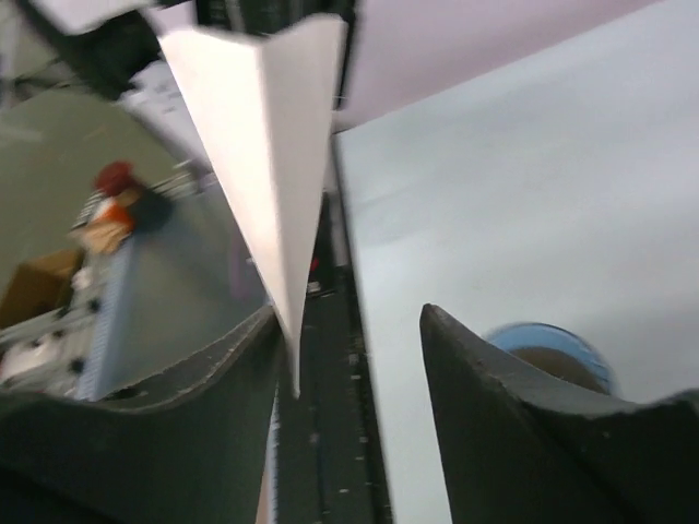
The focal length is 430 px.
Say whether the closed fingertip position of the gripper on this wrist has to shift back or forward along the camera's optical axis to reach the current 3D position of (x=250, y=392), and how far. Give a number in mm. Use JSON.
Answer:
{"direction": "back", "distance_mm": 43}

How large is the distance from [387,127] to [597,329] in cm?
49.6

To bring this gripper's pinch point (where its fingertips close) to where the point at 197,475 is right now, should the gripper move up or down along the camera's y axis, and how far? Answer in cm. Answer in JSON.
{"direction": "down", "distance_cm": 1.9}

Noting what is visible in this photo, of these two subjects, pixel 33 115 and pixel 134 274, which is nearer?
pixel 134 274

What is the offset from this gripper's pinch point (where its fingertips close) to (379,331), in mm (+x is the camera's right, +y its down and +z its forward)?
(35, 72, 419)

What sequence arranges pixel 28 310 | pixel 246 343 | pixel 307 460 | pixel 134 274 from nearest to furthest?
pixel 246 343, pixel 307 460, pixel 134 274, pixel 28 310

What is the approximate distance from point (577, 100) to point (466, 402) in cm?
69.5

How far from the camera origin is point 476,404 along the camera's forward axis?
84 mm

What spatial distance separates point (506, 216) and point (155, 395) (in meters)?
0.574

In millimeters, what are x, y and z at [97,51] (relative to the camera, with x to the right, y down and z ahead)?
(-255, -212, 420)

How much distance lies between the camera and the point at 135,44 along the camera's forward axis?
1.452ft

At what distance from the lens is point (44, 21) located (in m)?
0.382

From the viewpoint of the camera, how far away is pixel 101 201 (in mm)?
903

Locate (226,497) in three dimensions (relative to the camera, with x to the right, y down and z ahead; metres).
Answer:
(-0.027, 0.048, 0.088)

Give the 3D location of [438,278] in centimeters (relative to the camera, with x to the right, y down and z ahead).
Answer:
(11.3, 1.9, 57.5)

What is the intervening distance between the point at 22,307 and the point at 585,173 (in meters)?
1.474

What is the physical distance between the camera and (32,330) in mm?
844

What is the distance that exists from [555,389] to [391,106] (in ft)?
2.826

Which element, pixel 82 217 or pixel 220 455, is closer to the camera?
pixel 220 455

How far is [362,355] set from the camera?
56.0cm

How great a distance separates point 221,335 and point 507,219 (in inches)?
18.12

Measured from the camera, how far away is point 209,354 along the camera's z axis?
0.098 metres

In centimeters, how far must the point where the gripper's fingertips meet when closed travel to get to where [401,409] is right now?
39.1

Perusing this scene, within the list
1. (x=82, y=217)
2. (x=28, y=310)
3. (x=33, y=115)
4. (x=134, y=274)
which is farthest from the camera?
(x=33, y=115)

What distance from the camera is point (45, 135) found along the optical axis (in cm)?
204.8

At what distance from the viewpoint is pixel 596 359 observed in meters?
0.270

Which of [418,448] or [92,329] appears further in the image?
[92,329]
